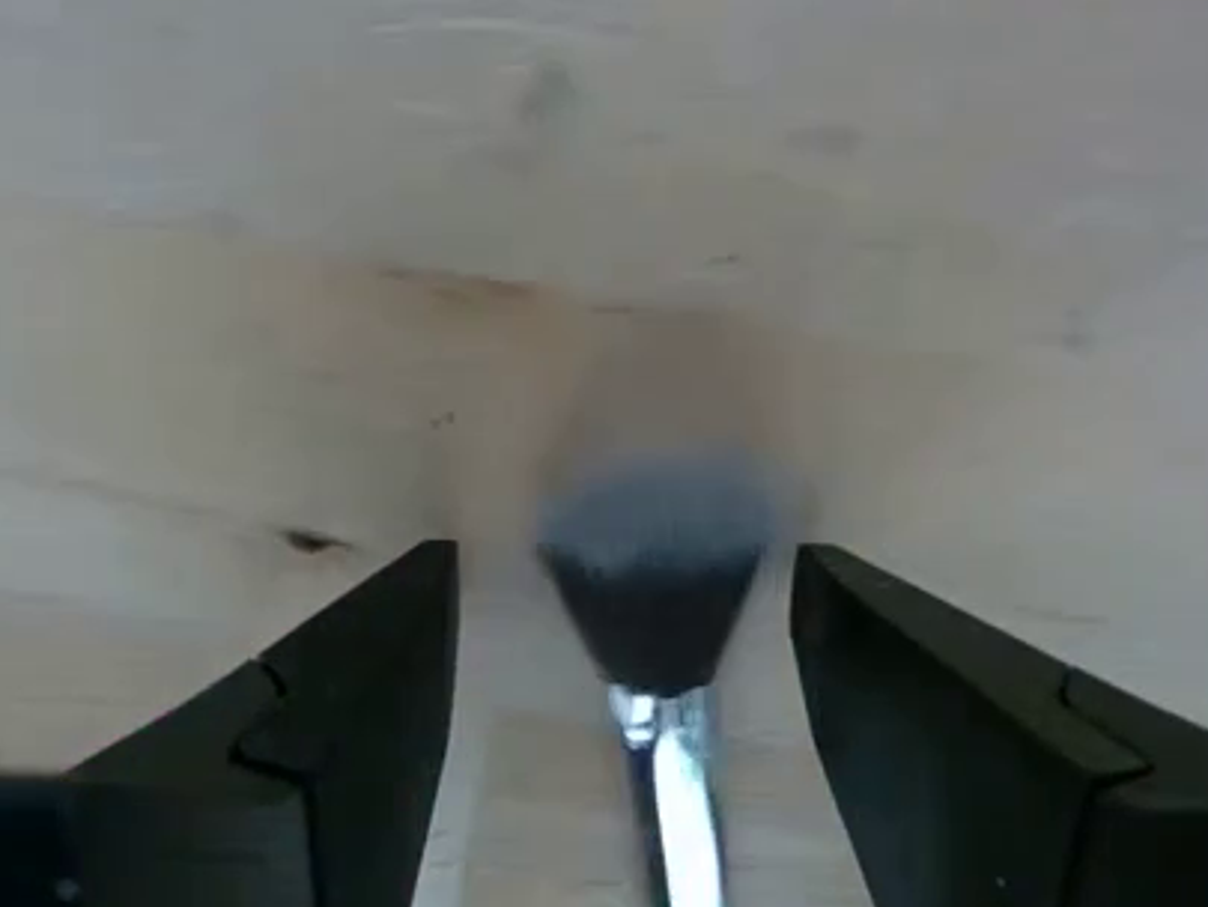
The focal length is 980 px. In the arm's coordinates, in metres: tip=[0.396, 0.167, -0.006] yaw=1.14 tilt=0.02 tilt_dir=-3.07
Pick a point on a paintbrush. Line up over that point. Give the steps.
Paintbrush: pixel (648, 592)
Going straight down, the gripper lands at: (630, 561)
Offset right in the picture ≈ 0.003 m
Offset up in the picture ≈ -0.003 m
Picture right, in the arm's axes = (cos(yaw), sin(yaw)) = (cos(1.14), sin(1.14)) = (0.418, 0.909)
Picture up, in the arm's axes = (-sin(yaw), cos(yaw)) = (-0.909, 0.418)
Move = offset right * picture right + offset up * picture up = 0.003 * (0.418, 0.909) + (-0.003) * (-0.909, 0.418) = (0.004, 0.001) m
New position = tip + move = (0.396, 0.167) + (0.004, 0.001) = (0.400, 0.168) m
Distance to move = sqrt(0.004^2 + 0.001^2) = 0.004 m
Already lined up (within 0.02 m)? 0.004 < 0.02, so yes
